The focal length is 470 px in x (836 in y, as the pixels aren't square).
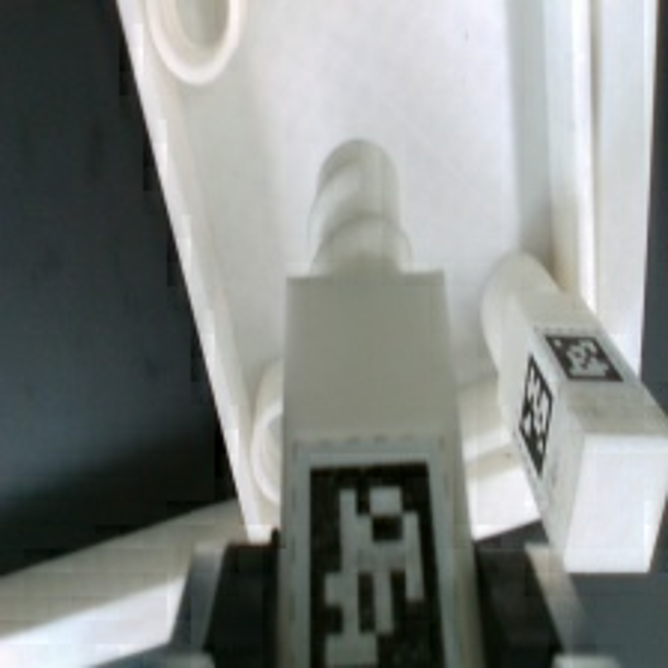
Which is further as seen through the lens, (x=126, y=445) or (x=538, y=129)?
(x=126, y=445)

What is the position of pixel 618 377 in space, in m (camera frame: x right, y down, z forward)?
(0.103, 0.010, 0.175)

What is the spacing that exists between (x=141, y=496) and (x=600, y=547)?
0.695ft

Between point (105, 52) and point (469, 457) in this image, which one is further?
point (469, 457)

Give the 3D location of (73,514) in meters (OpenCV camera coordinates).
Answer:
(-0.139, 0.055, 0.248)

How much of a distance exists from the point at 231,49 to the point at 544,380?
0.469 feet

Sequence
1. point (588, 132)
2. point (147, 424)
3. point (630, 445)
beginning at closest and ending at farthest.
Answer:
point (630, 445)
point (588, 132)
point (147, 424)

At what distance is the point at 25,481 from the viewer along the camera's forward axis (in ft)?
0.79

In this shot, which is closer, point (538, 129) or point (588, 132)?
point (588, 132)

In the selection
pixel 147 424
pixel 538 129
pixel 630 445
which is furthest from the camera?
pixel 147 424

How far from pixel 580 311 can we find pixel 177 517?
0.20m

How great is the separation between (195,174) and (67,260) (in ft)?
0.22

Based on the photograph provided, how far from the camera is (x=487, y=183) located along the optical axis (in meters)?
0.22

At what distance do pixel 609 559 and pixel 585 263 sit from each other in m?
0.07

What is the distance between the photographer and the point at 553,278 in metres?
0.23

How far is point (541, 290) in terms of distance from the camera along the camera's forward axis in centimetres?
21.7

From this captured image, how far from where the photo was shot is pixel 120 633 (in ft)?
0.75

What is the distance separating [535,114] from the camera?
212mm

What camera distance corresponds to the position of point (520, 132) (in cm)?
21.4

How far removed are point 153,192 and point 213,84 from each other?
4.0 cm

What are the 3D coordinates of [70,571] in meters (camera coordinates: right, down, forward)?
(-0.137, 0.069, 0.241)

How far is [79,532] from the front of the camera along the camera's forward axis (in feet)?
0.82

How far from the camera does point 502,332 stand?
0.22m
